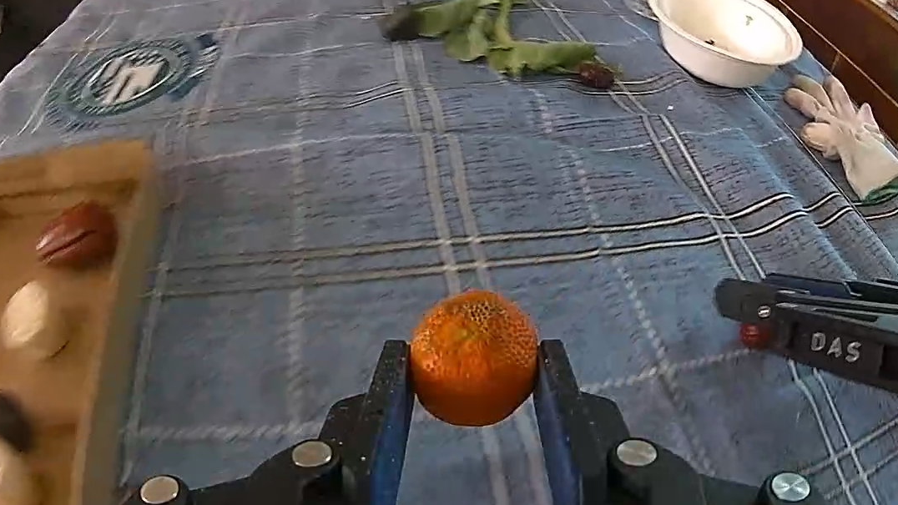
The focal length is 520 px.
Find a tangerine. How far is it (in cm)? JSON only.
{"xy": [474, 358], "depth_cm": 10.6}
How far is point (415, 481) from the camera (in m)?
0.165
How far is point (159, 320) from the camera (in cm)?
19.6
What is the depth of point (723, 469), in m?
0.173
